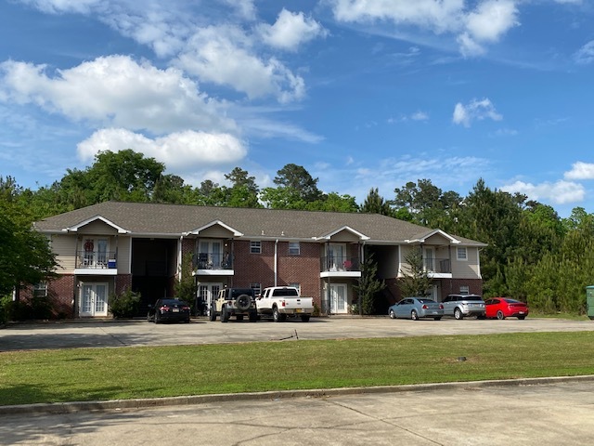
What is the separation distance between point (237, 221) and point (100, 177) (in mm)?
42364

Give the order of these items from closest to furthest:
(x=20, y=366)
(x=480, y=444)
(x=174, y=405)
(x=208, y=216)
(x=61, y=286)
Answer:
(x=480, y=444), (x=174, y=405), (x=20, y=366), (x=61, y=286), (x=208, y=216)

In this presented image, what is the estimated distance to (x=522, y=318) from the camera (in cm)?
3650

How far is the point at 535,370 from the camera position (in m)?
13.9

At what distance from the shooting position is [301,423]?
8438 millimetres

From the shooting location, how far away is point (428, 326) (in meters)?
27.8

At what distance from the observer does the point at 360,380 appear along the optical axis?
12023mm

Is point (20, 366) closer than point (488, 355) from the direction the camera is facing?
Yes

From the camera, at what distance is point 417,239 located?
4325 centimetres

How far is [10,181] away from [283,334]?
5656 centimetres

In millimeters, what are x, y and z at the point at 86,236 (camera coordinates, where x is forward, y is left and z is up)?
(37969, 13658, -874)

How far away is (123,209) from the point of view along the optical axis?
139 ft

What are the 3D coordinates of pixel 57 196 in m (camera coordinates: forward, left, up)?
(68.75, 28.22, 3.11)

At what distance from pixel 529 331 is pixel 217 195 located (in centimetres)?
5798

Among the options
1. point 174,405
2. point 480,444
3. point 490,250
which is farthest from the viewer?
point 490,250

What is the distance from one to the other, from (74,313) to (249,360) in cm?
2475

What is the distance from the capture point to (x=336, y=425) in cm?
832

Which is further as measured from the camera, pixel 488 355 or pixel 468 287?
pixel 468 287

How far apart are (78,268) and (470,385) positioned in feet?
99.6

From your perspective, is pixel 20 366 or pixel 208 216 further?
pixel 208 216

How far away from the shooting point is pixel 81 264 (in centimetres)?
3719

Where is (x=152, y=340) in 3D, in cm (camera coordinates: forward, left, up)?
(2056, 508, -413)

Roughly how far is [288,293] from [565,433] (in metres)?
24.7
